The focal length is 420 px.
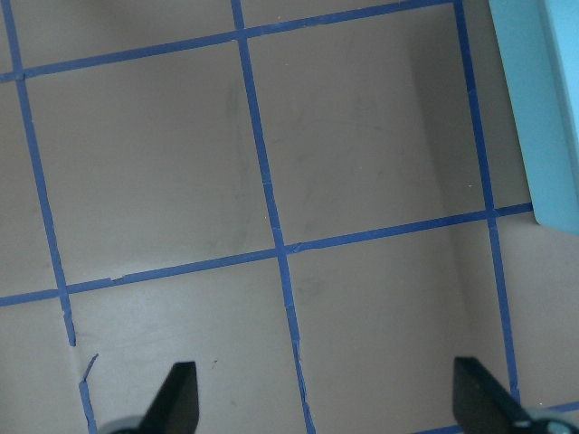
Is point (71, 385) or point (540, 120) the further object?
point (71, 385)

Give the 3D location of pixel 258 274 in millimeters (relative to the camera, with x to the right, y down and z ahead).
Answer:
(-37, 64, 472)

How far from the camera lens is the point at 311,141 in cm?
46.3

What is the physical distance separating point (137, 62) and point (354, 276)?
13.13 inches

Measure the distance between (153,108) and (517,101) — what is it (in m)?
0.386

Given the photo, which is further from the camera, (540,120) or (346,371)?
(346,371)

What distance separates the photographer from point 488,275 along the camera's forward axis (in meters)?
0.477

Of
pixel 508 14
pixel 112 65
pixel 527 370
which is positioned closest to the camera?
pixel 508 14

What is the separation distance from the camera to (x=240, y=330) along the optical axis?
0.476 metres

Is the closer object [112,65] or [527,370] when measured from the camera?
[112,65]

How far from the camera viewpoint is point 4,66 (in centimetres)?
45.1

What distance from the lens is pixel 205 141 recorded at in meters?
0.461

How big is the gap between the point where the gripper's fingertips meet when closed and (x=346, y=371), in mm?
346

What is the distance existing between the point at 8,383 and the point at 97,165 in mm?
269

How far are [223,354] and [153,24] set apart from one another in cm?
37.1

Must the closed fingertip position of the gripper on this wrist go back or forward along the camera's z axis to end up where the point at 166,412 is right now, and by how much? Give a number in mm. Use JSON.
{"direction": "back", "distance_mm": 47}

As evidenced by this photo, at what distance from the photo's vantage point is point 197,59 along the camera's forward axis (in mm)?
455

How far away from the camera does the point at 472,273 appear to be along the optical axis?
1.565 feet

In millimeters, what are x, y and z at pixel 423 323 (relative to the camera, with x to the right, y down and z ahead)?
(151, 121, 480)

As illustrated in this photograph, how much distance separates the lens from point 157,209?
0.465 metres

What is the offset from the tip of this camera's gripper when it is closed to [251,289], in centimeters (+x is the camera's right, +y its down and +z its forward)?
(-5.7, 2.4, 31.3)

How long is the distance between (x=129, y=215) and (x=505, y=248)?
42.2 centimetres

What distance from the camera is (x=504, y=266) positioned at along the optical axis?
0.477 m

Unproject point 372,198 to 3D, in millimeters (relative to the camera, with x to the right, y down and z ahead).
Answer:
(90, -21, 469)

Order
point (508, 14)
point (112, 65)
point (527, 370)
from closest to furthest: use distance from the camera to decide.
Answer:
point (508, 14)
point (112, 65)
point (527, 370)

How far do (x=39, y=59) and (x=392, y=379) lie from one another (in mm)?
528

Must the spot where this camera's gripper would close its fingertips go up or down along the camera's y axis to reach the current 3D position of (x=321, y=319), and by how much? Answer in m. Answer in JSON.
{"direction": "down", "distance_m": 0.059}
